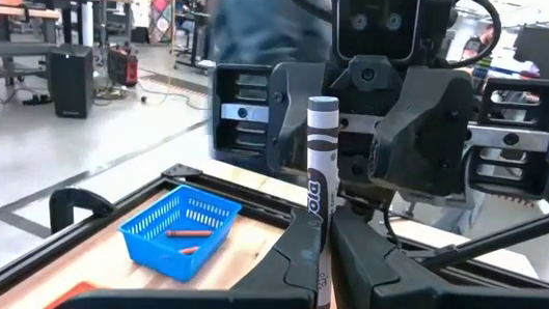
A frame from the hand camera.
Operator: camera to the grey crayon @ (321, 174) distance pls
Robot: 0.3 feet
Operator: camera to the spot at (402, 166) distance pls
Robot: 0.4 feet
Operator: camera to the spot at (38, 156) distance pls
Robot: 8.2 feet
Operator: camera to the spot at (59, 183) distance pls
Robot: 7.3 feet
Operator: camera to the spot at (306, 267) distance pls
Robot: 0.2 feet
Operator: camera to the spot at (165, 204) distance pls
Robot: 1.8 feet
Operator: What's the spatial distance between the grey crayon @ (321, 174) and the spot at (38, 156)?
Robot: 9.6 feet
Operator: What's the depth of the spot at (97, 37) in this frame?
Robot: 14.4 feet
